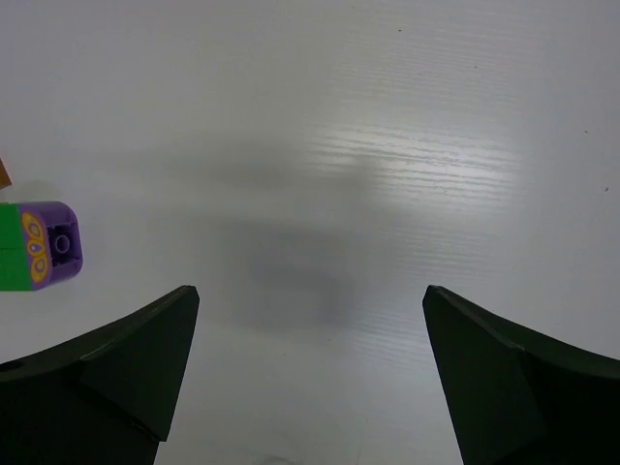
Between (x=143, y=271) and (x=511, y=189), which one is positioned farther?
(x=143, y=271)

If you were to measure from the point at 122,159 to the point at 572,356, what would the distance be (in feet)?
0.96

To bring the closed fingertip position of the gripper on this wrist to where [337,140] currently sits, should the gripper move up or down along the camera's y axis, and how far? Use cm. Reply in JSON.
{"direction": "up", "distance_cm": 8.7}

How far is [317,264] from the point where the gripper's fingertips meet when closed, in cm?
12.7

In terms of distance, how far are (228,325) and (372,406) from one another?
0.13 m

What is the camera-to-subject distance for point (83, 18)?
26.5 centimetres

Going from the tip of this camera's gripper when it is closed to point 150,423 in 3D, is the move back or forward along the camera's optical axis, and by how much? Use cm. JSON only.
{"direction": "back", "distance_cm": 4.4}

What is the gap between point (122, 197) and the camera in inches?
11.17

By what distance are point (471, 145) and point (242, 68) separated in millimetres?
163

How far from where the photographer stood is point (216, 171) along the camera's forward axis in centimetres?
27.3

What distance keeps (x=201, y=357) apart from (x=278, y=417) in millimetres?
77

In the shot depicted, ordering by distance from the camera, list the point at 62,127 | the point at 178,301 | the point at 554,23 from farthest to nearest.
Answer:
the point at 62,127 > the point at 554,23 > the point at 178,301

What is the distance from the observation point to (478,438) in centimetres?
10.1

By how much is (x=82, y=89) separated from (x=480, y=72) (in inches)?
10.89

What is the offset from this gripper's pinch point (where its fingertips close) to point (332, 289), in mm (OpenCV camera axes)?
(14, 16, 129)

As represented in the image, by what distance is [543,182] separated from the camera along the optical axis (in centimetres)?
25.0

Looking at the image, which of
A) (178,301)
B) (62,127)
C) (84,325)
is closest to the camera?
(178,301)

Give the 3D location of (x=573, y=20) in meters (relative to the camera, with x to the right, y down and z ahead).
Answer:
(0.158, -0.134, 0.233)

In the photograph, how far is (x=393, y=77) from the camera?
25.0 cm

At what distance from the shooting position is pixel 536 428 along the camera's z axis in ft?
0.25

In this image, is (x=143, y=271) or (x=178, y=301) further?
(x=143, y=271)

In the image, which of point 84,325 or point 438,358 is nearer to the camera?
point 438,358

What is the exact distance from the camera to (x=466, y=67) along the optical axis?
24.4 cm

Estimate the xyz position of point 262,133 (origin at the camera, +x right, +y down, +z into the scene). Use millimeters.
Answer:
(-38, -72, 265)

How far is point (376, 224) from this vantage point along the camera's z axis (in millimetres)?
267

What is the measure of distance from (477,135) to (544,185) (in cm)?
5.6

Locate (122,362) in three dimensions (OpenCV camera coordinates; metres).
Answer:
(-0.046, 0.030, 0.089)
